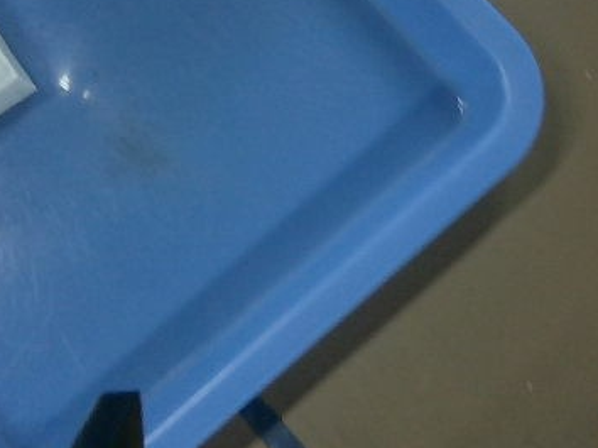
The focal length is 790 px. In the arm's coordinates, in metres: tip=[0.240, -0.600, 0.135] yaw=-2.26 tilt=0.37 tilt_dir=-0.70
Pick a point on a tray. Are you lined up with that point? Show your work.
Tray: at (279, 90)
Going straight down, the gripper lands at: (354, 371)
Offset right in the picture: about -0.027 m
Offset up in the picture: about 0.108 m
Picture right, in the arm's axes = (cos(yaw), sin(yaw)) = (cos(-2.26), sin(-2.26)) = (-0.636, -0.772)
Picture up, in the arm's axes = (-sin(yaw), cos(yaw)) = (0.772, -0.636)
Move = offset right * picture right + offset up * picture up = -0.027 * (-0.636, -0.772) + 0.108 * (0.772, -0.636) = (0.101, -0.048) m
Target = tip + move = (0.240, -0.600) + (0.101, -0.048) = (0.341, -0.648) m
Length of the move = sqrt(0.101^2 + (-0.048)^2) = 0.112 m
Lined up (within 0.02 m)? 0.112 >= 0.02, so no
